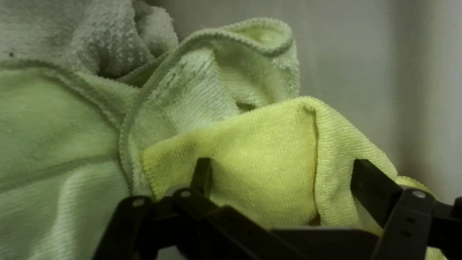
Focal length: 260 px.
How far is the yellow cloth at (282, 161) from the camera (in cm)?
15.7
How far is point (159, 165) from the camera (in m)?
0.158
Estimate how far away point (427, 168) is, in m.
0.193
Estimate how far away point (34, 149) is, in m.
0.130
